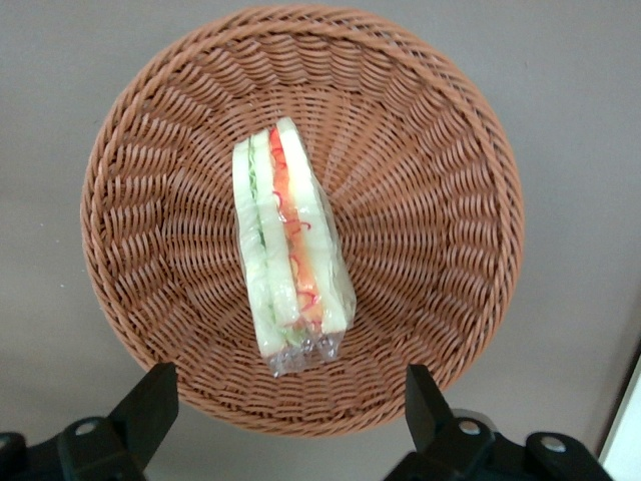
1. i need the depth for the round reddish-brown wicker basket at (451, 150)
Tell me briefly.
I'd estimate 10.3 inches.
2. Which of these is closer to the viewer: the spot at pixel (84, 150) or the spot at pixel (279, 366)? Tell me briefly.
The spot at pixel (279, 366) is closest.
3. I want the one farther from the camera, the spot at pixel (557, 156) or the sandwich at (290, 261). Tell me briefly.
It would be the spot at pixel (557, 156).
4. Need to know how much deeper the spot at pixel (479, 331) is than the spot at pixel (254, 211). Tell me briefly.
1.5 inches, approximately.
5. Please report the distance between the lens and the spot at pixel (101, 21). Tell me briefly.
10.9 inches from the camera.
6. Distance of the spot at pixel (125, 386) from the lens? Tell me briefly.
13.6 inches from the camera.
